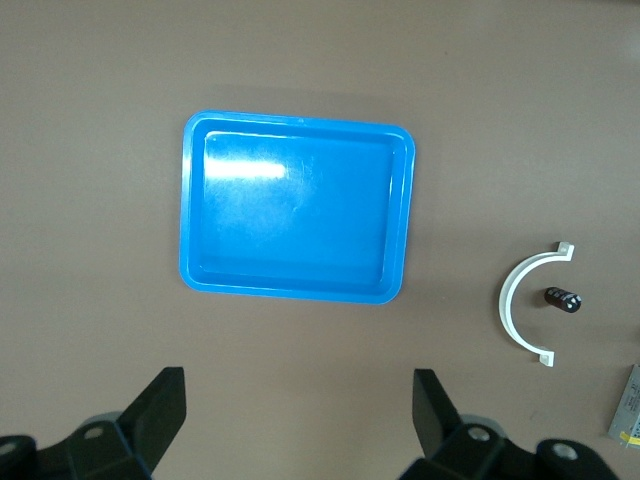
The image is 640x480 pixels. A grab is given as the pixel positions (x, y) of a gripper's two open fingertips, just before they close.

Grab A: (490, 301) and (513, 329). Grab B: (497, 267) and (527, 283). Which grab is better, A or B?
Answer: B

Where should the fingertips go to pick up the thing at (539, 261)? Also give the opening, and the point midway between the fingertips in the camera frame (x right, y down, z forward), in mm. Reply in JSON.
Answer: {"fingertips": [[483, 314], [520, 315]], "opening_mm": 61, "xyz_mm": [286, 113, 616]}

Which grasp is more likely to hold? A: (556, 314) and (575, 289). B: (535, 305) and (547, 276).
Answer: A

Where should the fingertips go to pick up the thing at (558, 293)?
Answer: [[552, 312], [566, 284]]

